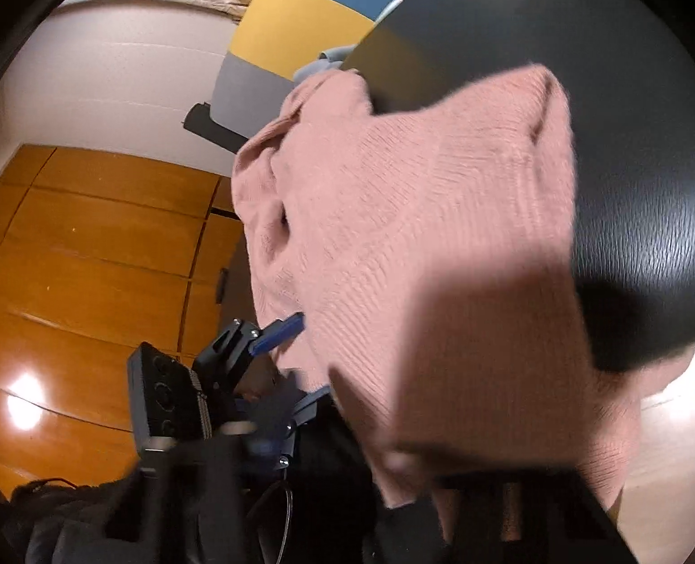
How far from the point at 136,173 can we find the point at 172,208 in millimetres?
396

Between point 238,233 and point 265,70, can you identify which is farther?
point 238,233

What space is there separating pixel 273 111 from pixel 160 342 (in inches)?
44.80

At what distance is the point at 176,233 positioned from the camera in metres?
1.291

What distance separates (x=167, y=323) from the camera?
111.2 cm

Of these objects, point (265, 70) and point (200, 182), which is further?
point (200, 182)

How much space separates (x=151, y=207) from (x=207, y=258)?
1.588 feet

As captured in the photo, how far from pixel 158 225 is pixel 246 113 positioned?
77.6 centimetres

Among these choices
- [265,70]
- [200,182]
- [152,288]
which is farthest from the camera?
[200,182]

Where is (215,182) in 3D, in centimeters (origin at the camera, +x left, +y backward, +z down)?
(83.7, -154.2, -64.3)

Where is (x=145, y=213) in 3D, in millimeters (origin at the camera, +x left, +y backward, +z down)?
(1125, -1213, -405)

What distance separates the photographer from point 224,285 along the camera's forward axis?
3.174 feet

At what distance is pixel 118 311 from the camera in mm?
978

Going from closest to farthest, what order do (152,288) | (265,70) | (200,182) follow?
(265,70) → (152,288) → (200,182)

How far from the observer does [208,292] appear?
4.220ft

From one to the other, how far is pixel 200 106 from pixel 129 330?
3.823 feet

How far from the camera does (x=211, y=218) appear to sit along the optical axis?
143.6cm

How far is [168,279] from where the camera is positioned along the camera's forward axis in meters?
1.182

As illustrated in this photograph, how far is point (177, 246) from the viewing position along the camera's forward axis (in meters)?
1.270

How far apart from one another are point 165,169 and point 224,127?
0.658m

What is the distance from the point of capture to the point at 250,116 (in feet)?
3.182

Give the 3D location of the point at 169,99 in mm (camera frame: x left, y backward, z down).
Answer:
(926, -985, -979)
